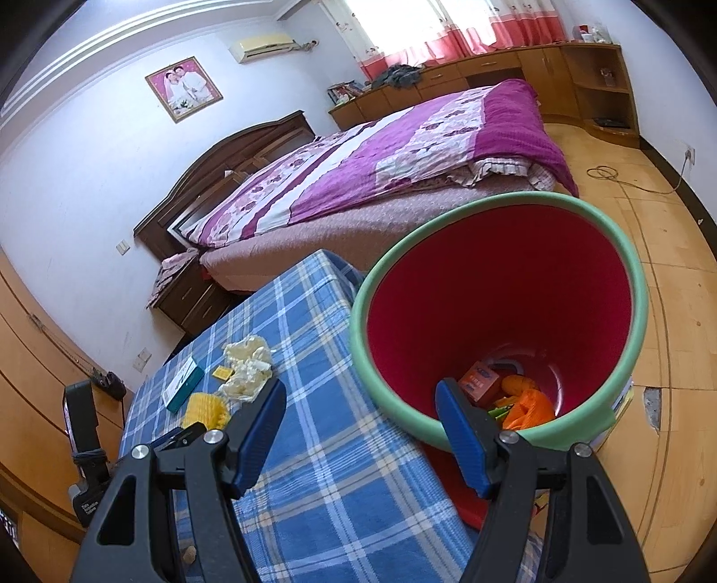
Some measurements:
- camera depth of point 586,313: 221 mm.
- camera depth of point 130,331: 1483 mm.
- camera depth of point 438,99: 1439 mm.
